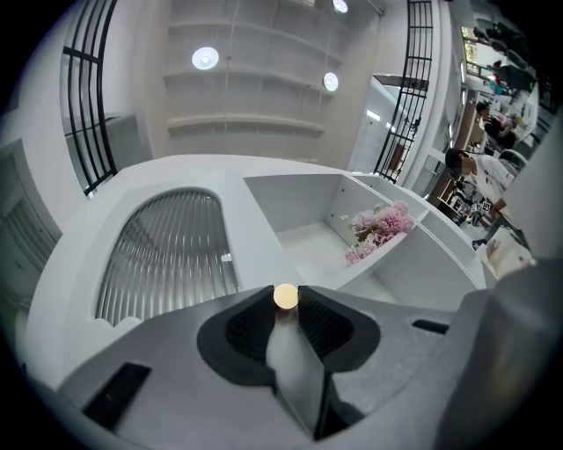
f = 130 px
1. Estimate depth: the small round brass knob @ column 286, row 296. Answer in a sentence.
From the lens, the small round brass knob @ column 286, row 296 is about 0.4 ft away.
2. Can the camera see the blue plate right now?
No.
